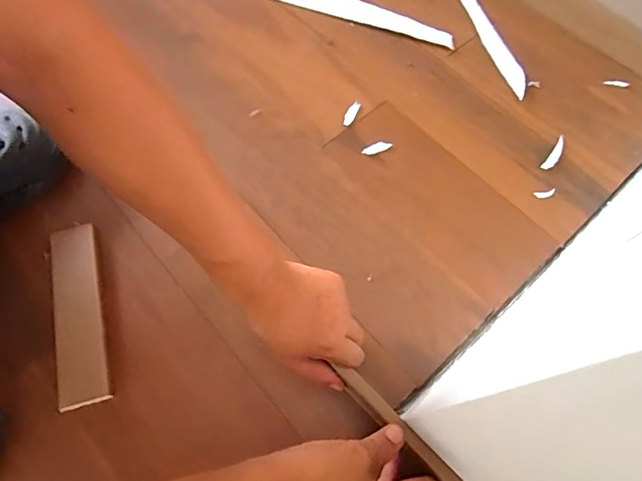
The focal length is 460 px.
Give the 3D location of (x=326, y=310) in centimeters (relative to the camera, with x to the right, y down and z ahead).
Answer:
(0.5, 6.3, 41.4)

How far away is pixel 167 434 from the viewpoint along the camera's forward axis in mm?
449

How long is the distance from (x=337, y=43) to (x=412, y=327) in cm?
43.0

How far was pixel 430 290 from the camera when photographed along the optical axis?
1.691 feet

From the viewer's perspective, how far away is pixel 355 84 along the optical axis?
24.89 inches

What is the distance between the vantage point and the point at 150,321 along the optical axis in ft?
1.662

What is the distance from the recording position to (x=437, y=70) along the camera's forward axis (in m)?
0.644

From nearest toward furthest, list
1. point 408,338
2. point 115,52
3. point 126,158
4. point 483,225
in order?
1. point 115,52
2. point 126,158
3. point 408,338
4. point 483,225

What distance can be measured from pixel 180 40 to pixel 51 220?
0.318 m

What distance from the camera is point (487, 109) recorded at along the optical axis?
24.34 inches

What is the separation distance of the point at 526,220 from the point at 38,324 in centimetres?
59.8

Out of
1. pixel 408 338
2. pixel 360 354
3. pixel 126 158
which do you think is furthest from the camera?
pixel 408 338

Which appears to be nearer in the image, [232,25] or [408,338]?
[408,338]

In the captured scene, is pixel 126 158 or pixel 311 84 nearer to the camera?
pixel 126 158

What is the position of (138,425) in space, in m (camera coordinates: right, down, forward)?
(-0.181, 0.183, 0.454)

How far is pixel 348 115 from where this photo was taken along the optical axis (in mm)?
607

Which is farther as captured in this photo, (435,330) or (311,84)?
(311,84)

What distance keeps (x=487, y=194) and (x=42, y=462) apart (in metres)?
0.565

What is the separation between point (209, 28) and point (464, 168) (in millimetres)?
428

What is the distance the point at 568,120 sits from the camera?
609mm

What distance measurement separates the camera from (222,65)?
25.64 inches

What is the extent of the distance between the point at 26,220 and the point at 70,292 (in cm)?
12.3

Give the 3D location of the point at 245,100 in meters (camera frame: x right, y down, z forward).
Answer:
(-0.103, -0.193, 0.622)
